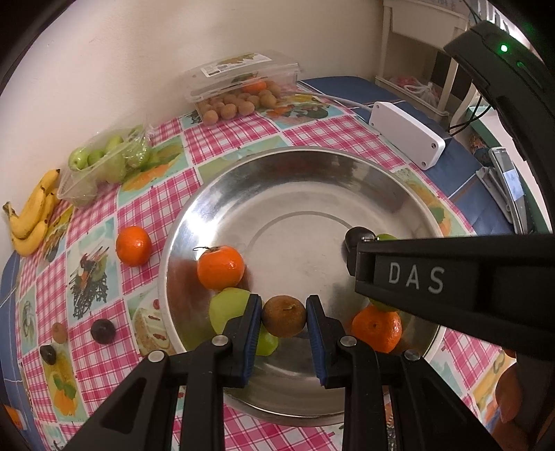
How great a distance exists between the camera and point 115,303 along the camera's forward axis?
164 millimetres

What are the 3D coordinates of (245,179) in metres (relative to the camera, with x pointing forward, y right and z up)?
(0.197, -0.035, 0.062)

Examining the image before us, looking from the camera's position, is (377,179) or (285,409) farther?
(377,179)

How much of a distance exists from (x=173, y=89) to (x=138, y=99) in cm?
7.0

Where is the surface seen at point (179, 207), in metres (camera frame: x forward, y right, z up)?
(0.212, -0.111, 0.039)

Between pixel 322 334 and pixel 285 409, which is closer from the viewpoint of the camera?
pixel 322 334

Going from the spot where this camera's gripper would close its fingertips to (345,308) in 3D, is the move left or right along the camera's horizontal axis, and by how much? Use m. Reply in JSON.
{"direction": "right", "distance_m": 0.051}

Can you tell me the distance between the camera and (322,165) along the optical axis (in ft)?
0.663

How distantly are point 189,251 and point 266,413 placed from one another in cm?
13.6

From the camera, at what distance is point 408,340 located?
0.423ft

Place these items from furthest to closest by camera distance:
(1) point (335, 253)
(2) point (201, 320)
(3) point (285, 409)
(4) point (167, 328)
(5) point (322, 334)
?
(1) point (335, 253)
(2) point (201, 320)
(4) point (167, 328)
(3) point (285, 409)
(5) point (322, 334)

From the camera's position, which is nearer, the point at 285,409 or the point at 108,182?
the point at 285,409

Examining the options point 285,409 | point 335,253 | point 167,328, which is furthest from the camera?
point 335,253

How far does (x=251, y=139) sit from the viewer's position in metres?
0.255

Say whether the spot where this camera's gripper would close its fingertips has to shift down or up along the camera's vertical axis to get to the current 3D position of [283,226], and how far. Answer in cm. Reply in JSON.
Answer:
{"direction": "up", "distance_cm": 5.1}

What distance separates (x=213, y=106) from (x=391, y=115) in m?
0.258

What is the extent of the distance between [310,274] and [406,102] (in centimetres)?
44.7

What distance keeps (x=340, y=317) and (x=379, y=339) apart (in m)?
0.041

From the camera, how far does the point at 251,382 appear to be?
12.3cm

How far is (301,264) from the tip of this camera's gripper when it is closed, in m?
0.052

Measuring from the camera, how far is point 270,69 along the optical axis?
22.9cm

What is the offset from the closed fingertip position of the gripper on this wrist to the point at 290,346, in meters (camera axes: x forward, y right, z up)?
(0.016, 0.007, -0.042)

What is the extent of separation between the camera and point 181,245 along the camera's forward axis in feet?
0.532

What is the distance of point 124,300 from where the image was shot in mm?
166

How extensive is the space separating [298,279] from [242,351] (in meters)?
0.104

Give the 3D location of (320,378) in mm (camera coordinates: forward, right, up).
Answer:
(68, 15, -50)

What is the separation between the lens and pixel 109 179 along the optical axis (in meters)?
0.227
